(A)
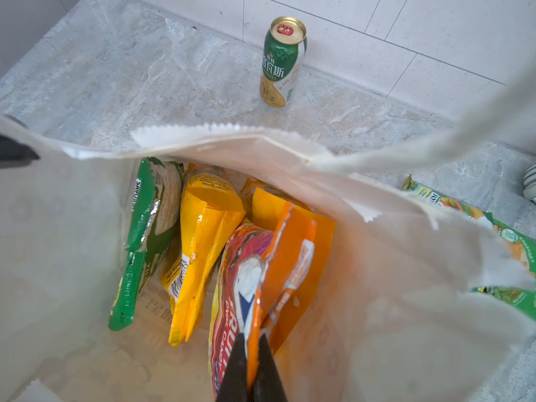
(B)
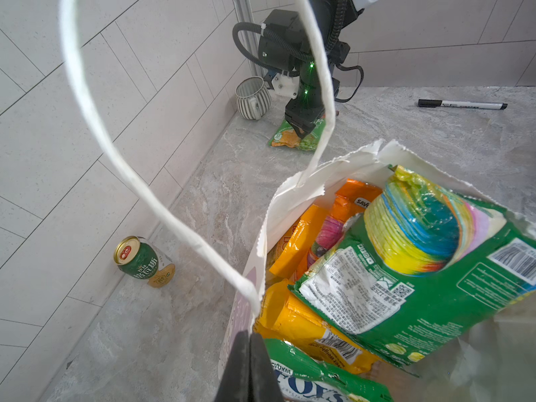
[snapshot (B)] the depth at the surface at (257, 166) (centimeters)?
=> 57.7 centimeters
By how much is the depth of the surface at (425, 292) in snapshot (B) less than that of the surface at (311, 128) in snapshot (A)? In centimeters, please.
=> 25.7 centimeters
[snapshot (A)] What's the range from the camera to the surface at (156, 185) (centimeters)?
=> 16.1 centimeters
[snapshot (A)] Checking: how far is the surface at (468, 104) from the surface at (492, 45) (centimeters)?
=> 9.7 centimeters
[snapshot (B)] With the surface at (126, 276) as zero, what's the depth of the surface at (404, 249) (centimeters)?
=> -31.5 centimeters
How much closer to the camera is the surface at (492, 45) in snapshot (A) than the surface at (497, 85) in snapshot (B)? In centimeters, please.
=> 20.9 centimeters
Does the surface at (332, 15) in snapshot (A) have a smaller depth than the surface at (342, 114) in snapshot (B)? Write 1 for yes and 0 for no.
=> 1
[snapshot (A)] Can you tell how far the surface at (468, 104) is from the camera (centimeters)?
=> 46.5 centimeters
